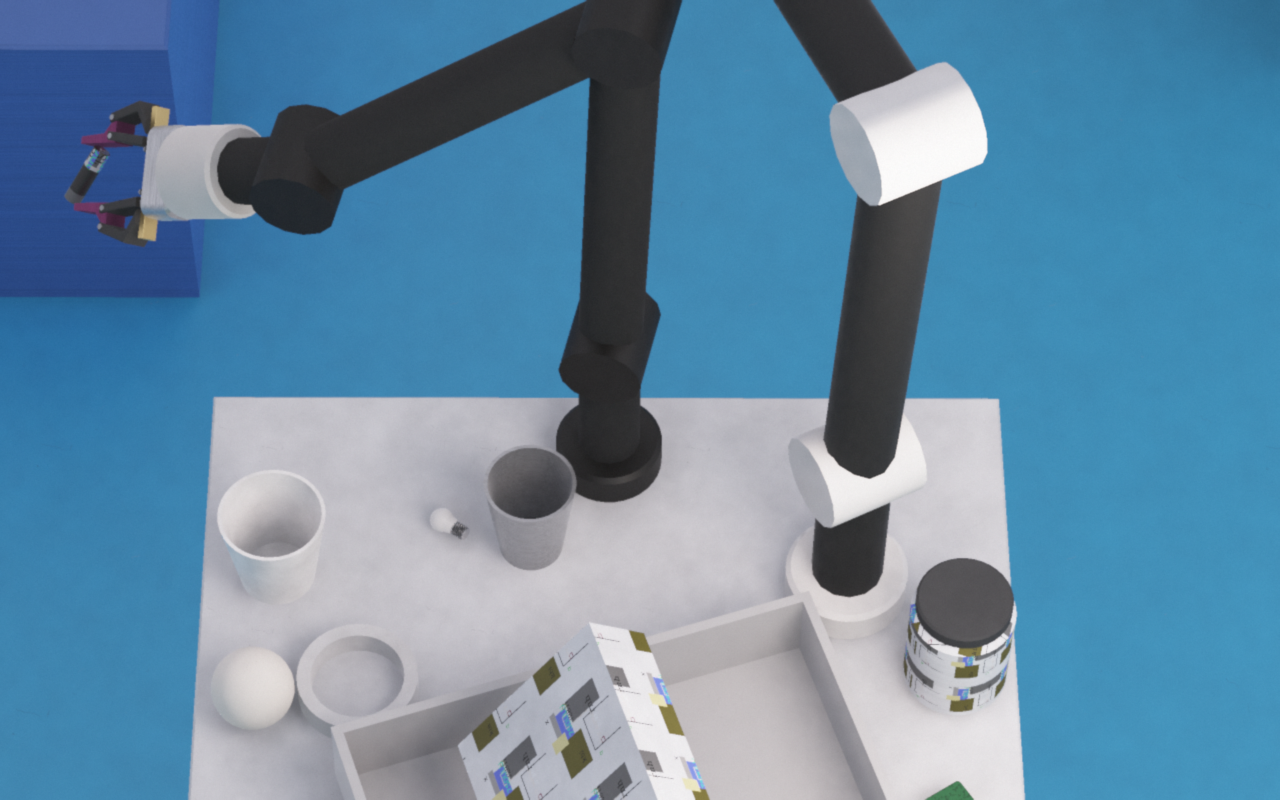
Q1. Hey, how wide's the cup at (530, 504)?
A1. Just about 0.2 ft.

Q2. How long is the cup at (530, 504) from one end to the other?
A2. Estimated 0.3 ft.

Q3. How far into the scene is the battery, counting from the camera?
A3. It's 11.0 ft away.

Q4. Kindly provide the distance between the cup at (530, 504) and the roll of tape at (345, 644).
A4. Around 0.7 ft, point to point.

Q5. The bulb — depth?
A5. Approximately 11.4 ft.

